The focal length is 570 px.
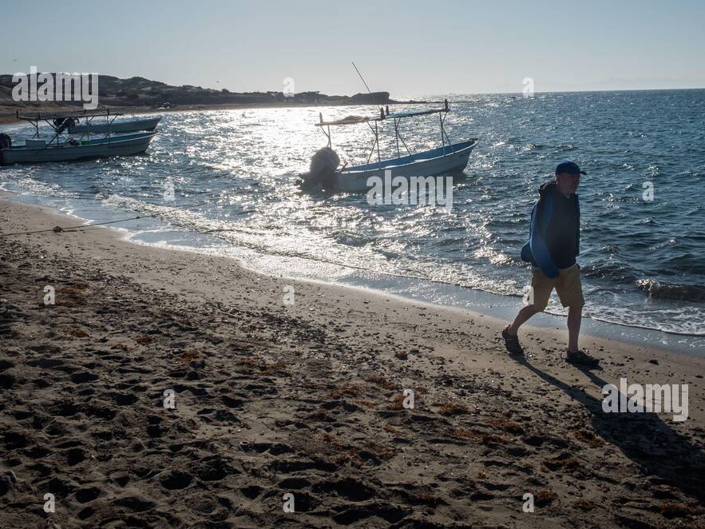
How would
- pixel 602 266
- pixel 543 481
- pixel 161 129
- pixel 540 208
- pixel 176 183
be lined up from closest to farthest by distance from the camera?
pixel 543 481 < pixel 540 208 < pixel 602 266 < pixel 176 183 < pixel 161 129

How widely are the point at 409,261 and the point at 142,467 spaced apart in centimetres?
997

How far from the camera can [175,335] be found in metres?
7.85

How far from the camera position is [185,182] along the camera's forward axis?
102 feet

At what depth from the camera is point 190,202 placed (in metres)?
24.4

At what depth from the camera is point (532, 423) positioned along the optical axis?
5647 millimetres

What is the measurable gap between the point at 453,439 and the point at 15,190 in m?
25.8

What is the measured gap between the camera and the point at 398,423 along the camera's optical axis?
557cm

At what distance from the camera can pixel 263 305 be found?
32.3ft

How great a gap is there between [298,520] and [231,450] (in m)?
1.11

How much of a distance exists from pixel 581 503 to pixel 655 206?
1876 cm

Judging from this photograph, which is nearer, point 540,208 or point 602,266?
point 540,208

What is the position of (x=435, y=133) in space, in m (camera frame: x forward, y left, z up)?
(74.23, -11.17, 17.52)

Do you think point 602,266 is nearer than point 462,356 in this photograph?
No

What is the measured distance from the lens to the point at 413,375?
694cm

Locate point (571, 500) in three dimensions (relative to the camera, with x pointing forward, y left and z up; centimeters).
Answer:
(435, -170, -182)

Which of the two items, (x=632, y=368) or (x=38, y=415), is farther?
(x=632, y=368)

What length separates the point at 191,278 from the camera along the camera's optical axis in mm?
11625

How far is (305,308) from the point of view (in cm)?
993

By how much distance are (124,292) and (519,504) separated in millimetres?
7671

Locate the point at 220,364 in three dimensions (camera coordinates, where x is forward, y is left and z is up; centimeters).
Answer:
(689, 152, -116)

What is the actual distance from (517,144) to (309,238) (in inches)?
1479

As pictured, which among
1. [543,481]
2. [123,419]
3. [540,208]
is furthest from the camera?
[540,208]
